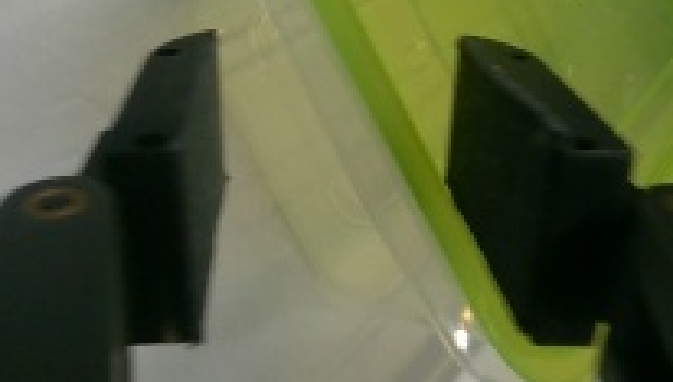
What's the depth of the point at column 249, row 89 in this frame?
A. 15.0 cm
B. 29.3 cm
A. 15.0 cm

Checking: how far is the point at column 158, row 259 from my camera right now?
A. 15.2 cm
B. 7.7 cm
B. 7.7 cm

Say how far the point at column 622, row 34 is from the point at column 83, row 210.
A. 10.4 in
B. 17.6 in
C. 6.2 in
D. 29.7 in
C. 6.2 in

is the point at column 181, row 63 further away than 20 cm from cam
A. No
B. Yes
A. No

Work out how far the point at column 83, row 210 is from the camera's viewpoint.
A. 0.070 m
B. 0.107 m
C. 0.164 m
A. 0.070 m

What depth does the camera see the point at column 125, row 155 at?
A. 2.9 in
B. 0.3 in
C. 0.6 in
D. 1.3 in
A. 2.9 in

